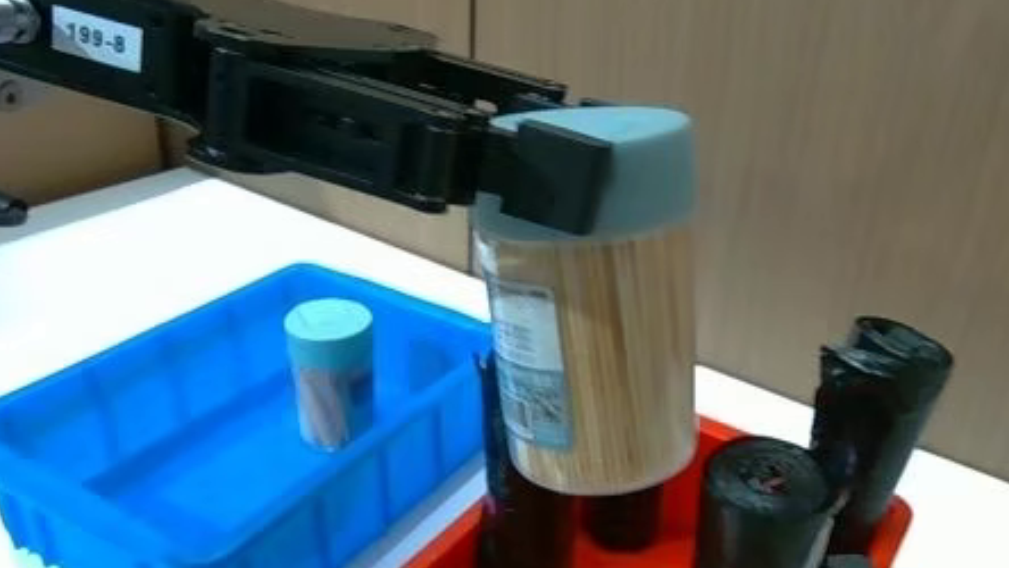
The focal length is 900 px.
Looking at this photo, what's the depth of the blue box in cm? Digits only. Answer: 51.6
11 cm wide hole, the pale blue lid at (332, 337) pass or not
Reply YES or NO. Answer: YES
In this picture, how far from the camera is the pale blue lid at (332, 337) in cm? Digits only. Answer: 50.8
